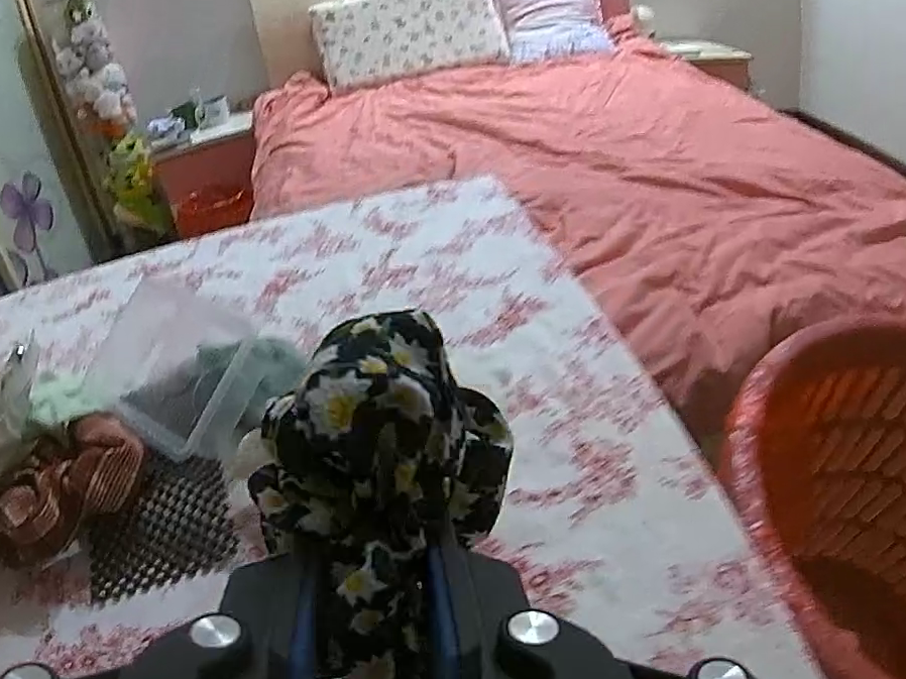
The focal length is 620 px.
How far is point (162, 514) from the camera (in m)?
0.279
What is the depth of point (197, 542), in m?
0.264
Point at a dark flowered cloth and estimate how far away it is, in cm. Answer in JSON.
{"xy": [380, 455], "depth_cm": 9.9}
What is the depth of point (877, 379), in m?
0.308
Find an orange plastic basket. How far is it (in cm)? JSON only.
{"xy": [902, 410], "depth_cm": 30.8}
